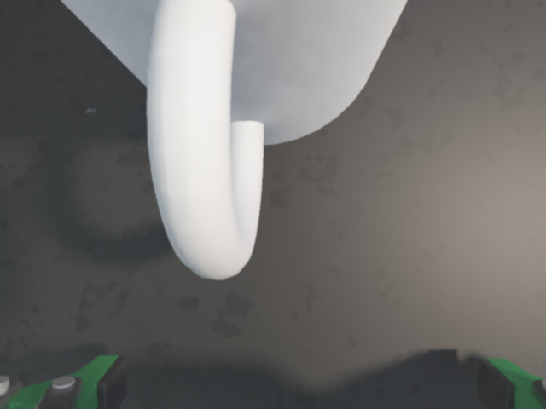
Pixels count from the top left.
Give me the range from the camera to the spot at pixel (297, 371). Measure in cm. From the viewpoint of this photo, the spot at pixel (297, 371) is 13.4 centimeters away.
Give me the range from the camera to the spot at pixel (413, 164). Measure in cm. From the viewpoint of this photo, the spot at pixel (413, 164) is 13.7 centimeters away.
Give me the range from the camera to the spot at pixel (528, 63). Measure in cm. From the viewpoint of this photo, the spot at pixel (528, 63) is 13.8 centimeters away.
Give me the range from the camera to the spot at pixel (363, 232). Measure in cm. From the viewpoint of this photo, the spot at pixel (363, 232) is 13.6 centimeters away.
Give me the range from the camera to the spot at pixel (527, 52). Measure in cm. From the viewpoint of this photo, the spot at pixel (527, 52) is 13.8 centimeters away.
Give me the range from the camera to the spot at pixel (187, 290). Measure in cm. From the viewpoint of this photo, the spot at pixel (187, 290) is 13.7 centimeters away.
